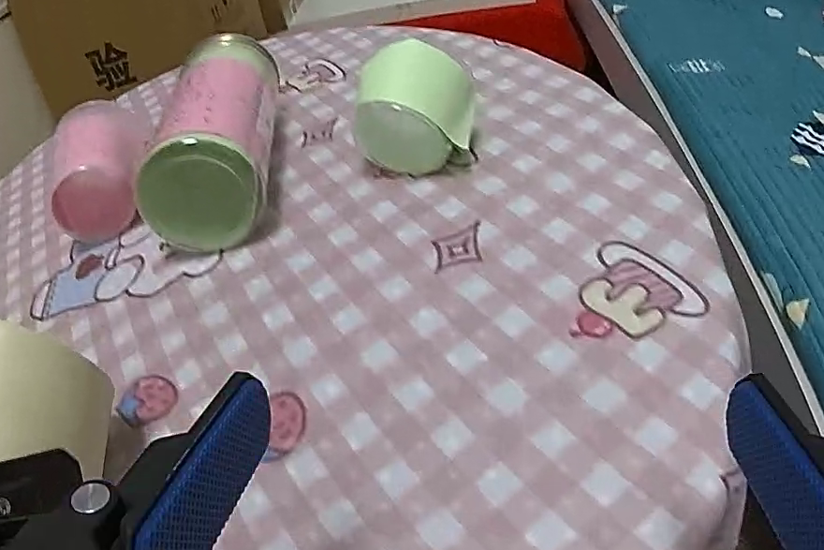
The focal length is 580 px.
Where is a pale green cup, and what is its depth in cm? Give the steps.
Position in the image: (413, 109)
Edge pixels: (407, 173), (424, 41)
Apparent size = sqrt((424 - 407)^2 + (173 - 41)^2) = 133 px
Physical size ≈ 6.7 cm
Distance = focal length * physical size / apparent size = 580 * 6.7 / 133 = 29.2 cm
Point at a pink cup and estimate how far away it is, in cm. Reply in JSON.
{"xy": [101, 139], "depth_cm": 28.0}
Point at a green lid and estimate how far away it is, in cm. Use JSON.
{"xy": [195, 185], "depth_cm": 24.5}
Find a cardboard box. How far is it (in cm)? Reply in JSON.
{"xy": [111, 7], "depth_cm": 84.6}
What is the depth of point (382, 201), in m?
0.286
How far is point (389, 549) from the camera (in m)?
0.158
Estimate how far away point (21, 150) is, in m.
0.877
